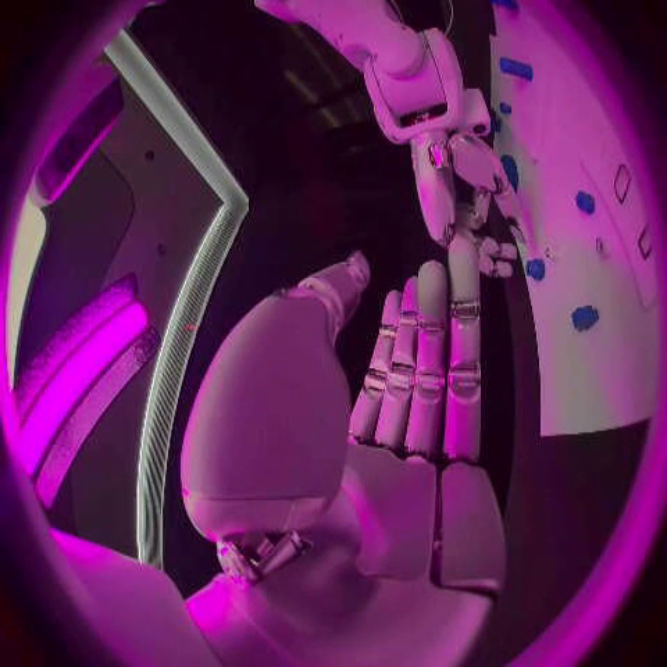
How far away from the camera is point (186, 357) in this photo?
124.8cm

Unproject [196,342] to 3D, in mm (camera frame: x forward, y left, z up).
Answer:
(1293, 1146, -73)

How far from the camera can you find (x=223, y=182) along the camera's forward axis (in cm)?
125.5

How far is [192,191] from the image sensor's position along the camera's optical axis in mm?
1088

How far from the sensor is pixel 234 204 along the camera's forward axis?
4.535ft

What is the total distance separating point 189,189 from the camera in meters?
1.066

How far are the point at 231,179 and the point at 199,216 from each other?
39.1cm

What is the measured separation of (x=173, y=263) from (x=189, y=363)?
669mm

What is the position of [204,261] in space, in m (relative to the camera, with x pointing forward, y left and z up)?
(1.287, 1.079, 0.463)

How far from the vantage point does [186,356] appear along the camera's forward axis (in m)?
1.247

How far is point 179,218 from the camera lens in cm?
106.2

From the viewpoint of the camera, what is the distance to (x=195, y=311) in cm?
127.6

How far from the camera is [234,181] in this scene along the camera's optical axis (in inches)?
51.98

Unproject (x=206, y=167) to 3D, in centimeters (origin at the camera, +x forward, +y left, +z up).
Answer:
(110.4, 107.2, 109.7)
